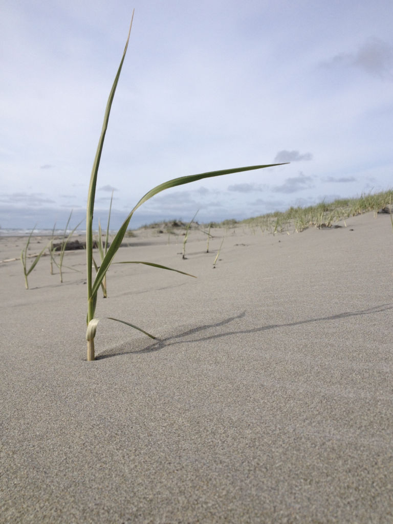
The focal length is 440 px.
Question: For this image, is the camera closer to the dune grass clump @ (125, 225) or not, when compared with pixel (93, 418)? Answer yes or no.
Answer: No

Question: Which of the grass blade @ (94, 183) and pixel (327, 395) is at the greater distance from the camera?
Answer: grass blade @ (94, 183)

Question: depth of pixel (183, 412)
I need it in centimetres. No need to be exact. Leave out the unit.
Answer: 40

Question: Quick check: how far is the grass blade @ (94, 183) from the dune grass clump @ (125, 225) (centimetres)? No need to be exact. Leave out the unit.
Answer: 7

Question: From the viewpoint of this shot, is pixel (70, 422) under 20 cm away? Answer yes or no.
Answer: No

